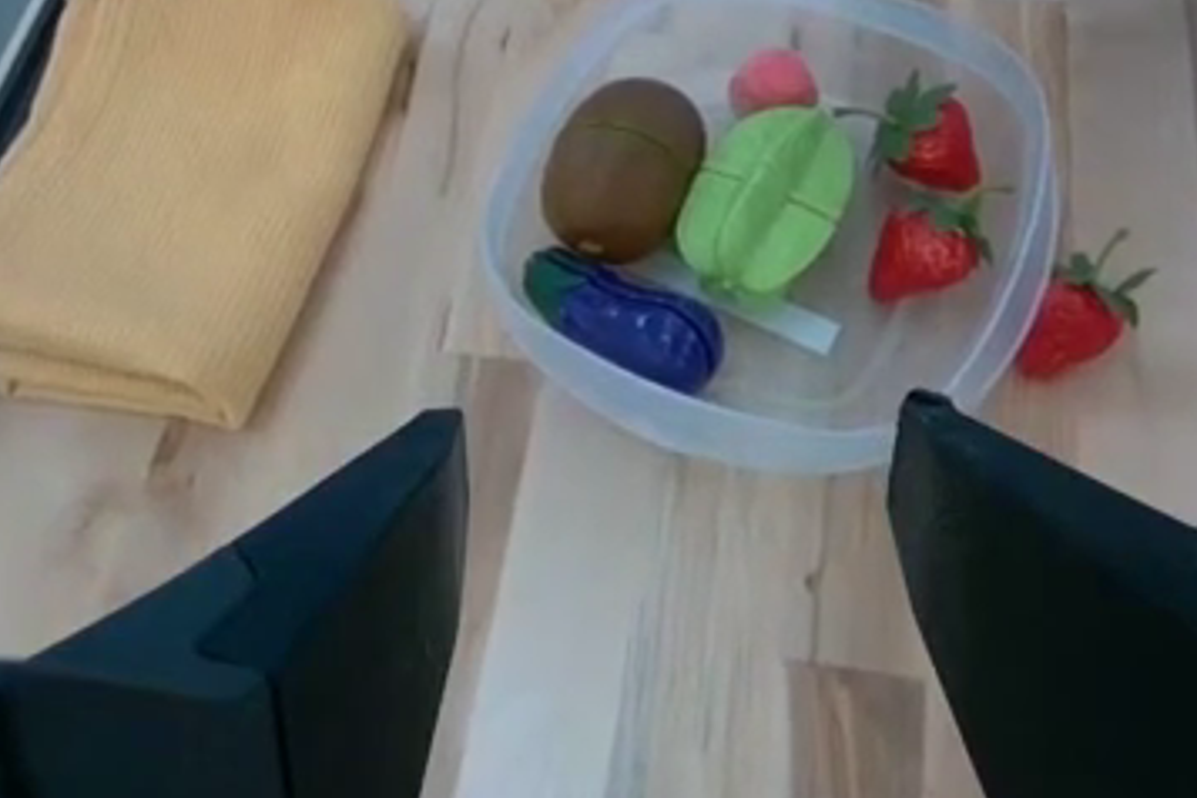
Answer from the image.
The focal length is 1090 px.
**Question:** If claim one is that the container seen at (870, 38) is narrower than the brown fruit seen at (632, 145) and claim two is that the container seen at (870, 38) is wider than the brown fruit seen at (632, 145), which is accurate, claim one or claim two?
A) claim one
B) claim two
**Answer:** B) claim two

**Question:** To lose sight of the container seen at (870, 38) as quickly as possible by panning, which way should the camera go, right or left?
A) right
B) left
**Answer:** B) left

